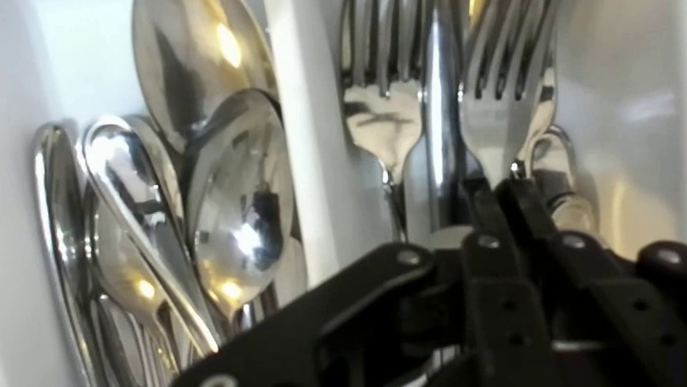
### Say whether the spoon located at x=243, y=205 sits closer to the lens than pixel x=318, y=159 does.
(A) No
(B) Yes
A

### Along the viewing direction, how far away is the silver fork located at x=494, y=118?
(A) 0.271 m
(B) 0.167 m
B

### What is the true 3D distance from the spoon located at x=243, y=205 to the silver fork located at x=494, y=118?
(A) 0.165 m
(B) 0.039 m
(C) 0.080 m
C

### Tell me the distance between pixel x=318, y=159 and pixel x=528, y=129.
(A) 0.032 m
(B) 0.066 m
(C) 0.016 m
B

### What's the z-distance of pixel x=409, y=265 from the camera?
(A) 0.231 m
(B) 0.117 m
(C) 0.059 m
B

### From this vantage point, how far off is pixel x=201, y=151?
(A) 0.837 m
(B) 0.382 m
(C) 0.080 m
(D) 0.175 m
D

